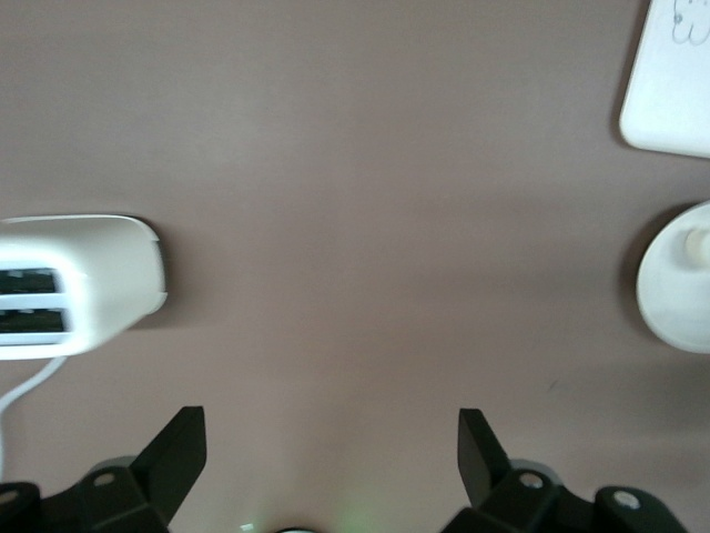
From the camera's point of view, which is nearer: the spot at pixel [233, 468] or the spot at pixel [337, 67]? The spot at pixel [337, 67].
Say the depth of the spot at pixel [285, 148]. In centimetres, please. About 53.2 cm.
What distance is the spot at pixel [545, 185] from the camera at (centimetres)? About 54.1 cm.
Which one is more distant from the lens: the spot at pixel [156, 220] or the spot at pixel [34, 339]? The spot at pixel [156, 220].
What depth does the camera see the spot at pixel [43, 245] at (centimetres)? About 40.9 cm.
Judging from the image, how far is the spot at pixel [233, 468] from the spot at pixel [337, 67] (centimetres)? About 57.7 cm.
